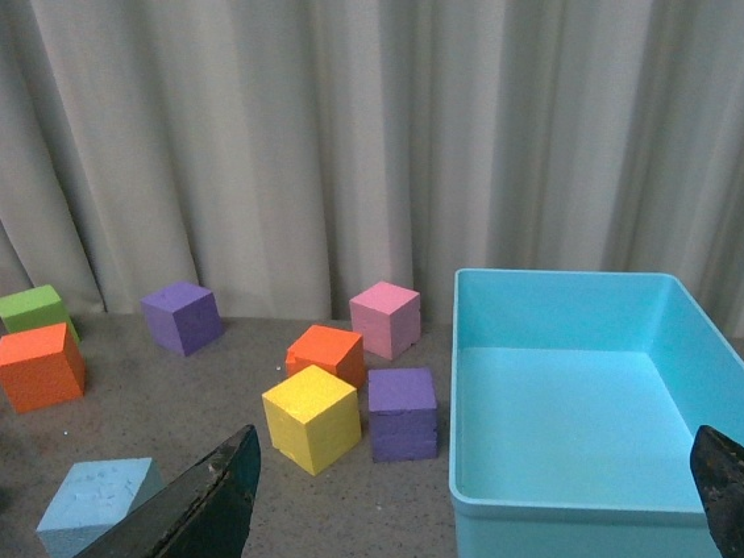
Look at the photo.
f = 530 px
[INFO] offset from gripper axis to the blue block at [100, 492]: 237 millimetres to the left; 220 millimetres down
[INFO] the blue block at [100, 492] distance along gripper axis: 182 millimetres
